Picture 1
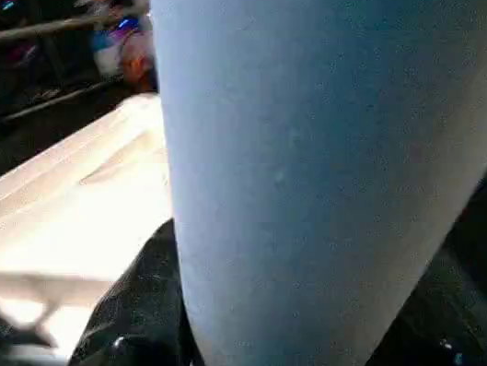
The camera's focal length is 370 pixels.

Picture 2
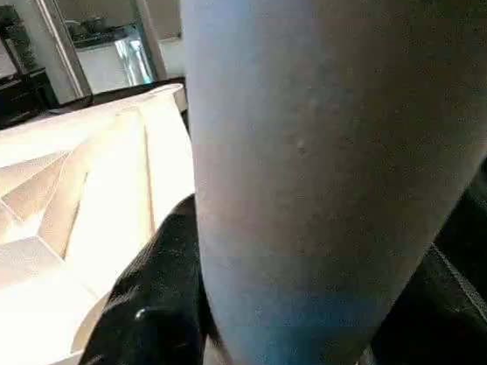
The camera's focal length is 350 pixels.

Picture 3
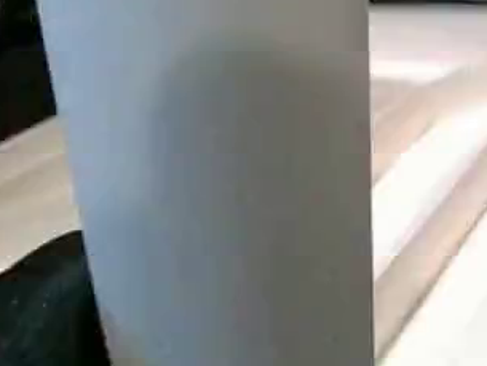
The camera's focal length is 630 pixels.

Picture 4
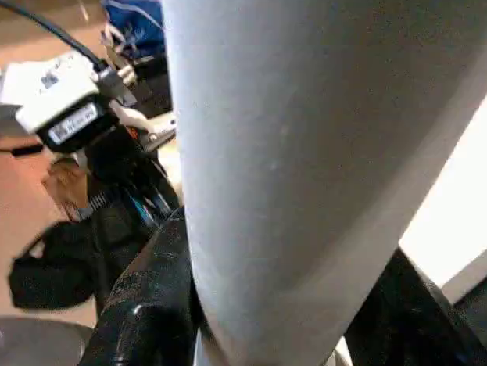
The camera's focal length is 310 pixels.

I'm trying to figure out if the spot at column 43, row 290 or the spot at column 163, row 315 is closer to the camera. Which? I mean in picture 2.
In the comparison between the spot at column 43, row 290 and the spot at column 163, row 315, the closer to the camera is the spot at column 163, row 315.
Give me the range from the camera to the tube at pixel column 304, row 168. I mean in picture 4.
Relative to the camera, the tube at pixel column 304, row 168 sits at a depth of 4.7 cm.
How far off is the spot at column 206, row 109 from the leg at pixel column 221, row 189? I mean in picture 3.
The segment joining the leg at pixel column 221, row 189 and the spot at column 206, row 109 has a length of 0.9 cm.
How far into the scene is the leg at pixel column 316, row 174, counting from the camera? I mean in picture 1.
In camera coordinates, the leg at pixel column 316, row 174 has a depth of 4.7 cm.
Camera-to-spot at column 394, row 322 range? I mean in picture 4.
Along the camera's viewing axis, the spot at column 394, row 322 is 6.6 cm out.
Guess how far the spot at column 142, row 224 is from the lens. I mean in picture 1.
Along the camera's viewing axis, the spot at column 142, row 224 is 29.0 cm out.
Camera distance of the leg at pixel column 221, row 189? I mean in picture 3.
Relative to the camera, the leg at pixel column 221, row 189 sits at a depth of 7.0 cm.
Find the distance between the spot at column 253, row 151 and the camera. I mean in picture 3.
The estimated depth of the spot at column 253, row 151 from the camera is 6.9 cm.
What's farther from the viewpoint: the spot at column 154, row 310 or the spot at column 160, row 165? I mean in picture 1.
Of the spot at column 154, row 310 and the spot at column 160, row 165, the one with the larger depth is the spot at column 160, row 165.
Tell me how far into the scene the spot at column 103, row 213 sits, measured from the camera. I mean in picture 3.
The spot at column 103, row 213 is at a depth of 7.7 cm.
